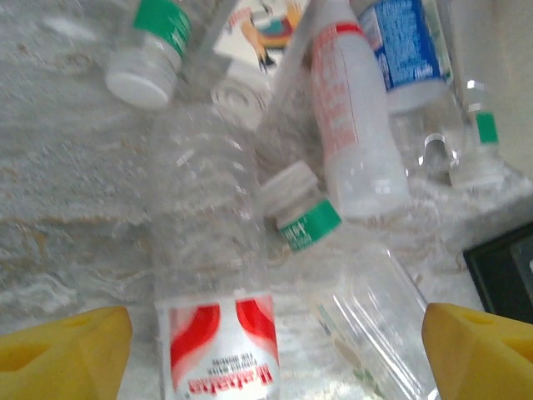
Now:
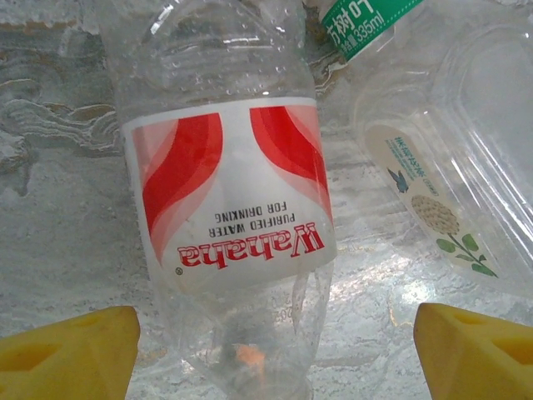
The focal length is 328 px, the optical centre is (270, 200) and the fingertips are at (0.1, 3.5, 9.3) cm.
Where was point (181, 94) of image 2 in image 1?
[199, 291]
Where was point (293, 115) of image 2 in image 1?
[258, 302]
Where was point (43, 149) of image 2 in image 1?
[89, 299]
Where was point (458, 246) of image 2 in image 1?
[364, 376]
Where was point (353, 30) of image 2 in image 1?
[295, 240]
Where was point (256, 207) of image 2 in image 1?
[235, 356]
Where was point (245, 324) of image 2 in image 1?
out of view
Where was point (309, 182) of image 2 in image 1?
[265, 341]
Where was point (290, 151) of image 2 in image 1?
[255, 323]
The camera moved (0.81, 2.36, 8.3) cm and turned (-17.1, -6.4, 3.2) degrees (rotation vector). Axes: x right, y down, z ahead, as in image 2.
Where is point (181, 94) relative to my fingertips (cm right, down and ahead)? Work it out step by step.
In image 1: (199, 291)
Lens distortion: small
With the camera's turn undone = (199, 291) rotated by (17.1, 6.4, -3.2) degrees = (241, 193)
Shift in y = 193 − 94 = 99 px
Pixels from centre = 193 − 200 = -7 px
Depth = (focal length × move down − pixels from centre × move ahead) ÷ shift = (328 × 2.36 − (-7) × 8.3) ÷ 99 = (774.08 − (-58.1)) ÷ 99 = 832.18 ÷ 99 = 8.4 cm
Right of the camera = (x − centre x) × depth ÷ focal length = (181 − 270) × 8.4 ÷ 328 = -2.3 cm
Down from the camera = (y − centre y) × depth ÷ focal length = (94 − 200) × 8.4 ÷ 328 = -2.7 cm
Offset = (right, down, depth) − fingertips = (-2.3, -2.7, 8.4) − (0.1, 3.5, 9.3) = (-2.4, -6.2, -0.9) cm
Between the fingers? no
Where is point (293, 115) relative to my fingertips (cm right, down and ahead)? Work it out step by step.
In image 1: (258, 302)
Lens distortion: small
With the camera's turn undone = (258, 302) rotated by (17.1, 6.4, -3.2) degrees = (297, 201)
Shift in y = 201 − 115 = 86 px
Pixels from centre = 201 − 200 = 1 px
Depth = (focal length × move down − pixels from centre × move ahead) ÷ shift = (328 × 2.36 − 1 × 8.3) ÷ 86 = (774.08 − 8.3) ÷ 86 = 765.78 ÷ 86 = 8.9 cm
Right of the camera = (x − centre x) × depth ÷ focal length = (293 − 270) × 8.9 ÷ 328 = 0.6 cm
Down from the camera = (y − centre y) × depth ÷ focal length = (115 − 200) × 8.9 ÷ 328 = -2.3 cm
Offset = (right, down, depth) − fingertips = (0.6, -2.3, 8.9) − (0.1, 3.5, 9.3) = (0.5, -5.8, -0.4) cm
Between the fingers? no
